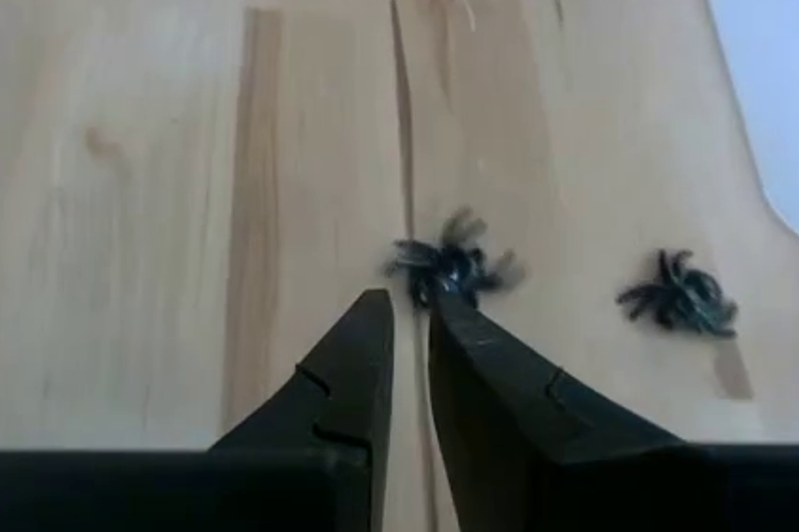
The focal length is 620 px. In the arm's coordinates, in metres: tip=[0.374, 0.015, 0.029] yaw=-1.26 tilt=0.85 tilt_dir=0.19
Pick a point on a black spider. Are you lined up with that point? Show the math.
Black spider: pixel (445, 266)
Spot straight below the gripper: (384, 374)
Gap right in the picture ≈ 0.015 m
Gap up in the picture ≈ 0.028 m
Picture right, in the arm's axes = (cos(yaw), sin(yaw)) = (cos(-1.26), sin(-1.26)) = (0.306, -0.952)
Picture up, in the arm's axes = (-sin(yaw), cos(yaw)) = (0.952, 0.306)
Move = gap right × picture right + gap up × picture up = 0.015 × (0.306, -0.952) + 0.028 × (0.952, 0.306) = (0.031, -0.006) m
Goal = tip + move = (0.374, 0.015) + (0.031, -0.006) = (0.405, 0.009) m
Length of the move = √(0.031² + (-0.006)²) = 0.032 m
Lined up (within 0.02 m)? 0.032 ≥ 0.02, so no
